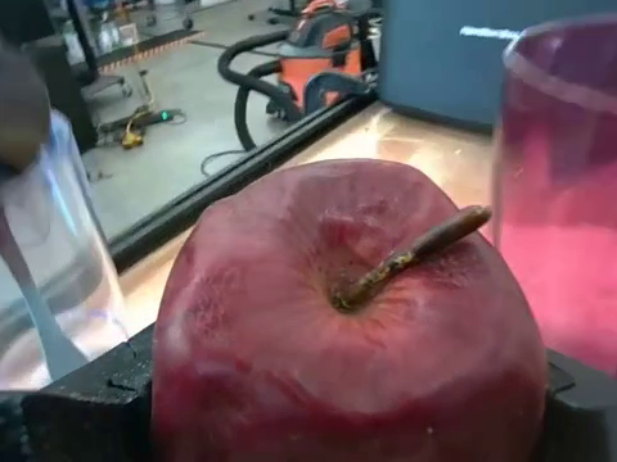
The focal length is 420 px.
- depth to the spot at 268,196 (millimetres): 72
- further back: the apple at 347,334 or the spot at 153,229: spot at 153,229
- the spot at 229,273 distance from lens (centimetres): 6
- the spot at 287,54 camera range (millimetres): 2127
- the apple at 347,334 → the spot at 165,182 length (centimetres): 208
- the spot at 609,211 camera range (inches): 4
